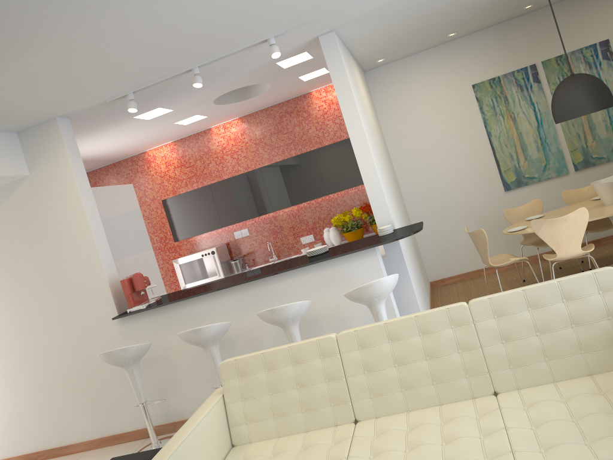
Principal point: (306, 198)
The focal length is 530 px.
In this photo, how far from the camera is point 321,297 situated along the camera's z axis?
460cm

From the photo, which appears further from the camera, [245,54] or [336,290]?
[245,54]

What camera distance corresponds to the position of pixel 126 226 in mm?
5924

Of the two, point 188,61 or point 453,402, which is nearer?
point 453,402

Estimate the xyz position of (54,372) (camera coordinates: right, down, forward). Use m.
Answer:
(-2.51, 1.73, 5.28)

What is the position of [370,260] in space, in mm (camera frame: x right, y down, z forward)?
(544, 526, 4484)

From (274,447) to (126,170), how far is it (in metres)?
6.28

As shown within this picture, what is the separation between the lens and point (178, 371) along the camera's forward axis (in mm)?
4964

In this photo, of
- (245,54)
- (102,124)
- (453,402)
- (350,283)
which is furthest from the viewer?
(102,124)

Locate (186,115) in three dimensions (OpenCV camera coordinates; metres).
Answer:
(-1.52, -1.06, 6.72)

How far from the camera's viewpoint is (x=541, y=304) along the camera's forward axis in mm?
2847

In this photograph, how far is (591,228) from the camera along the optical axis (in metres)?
6.06

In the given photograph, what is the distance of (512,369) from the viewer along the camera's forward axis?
2.83 metres

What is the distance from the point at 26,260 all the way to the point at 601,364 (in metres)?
4.98

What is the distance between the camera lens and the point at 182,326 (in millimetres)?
4919

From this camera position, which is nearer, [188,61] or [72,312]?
[188,61]

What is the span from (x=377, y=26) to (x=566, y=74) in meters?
3.04

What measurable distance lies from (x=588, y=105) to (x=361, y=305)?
123 inches

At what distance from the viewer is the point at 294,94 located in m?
7.57

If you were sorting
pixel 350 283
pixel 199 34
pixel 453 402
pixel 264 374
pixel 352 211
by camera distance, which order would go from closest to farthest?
pixel 453 402 < pixel 264 374 < pixel 199 34 < pixel 350 283 < pixel 352 211

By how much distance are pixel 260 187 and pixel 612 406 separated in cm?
564

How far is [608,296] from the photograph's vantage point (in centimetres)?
276

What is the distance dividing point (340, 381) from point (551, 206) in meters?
5.09
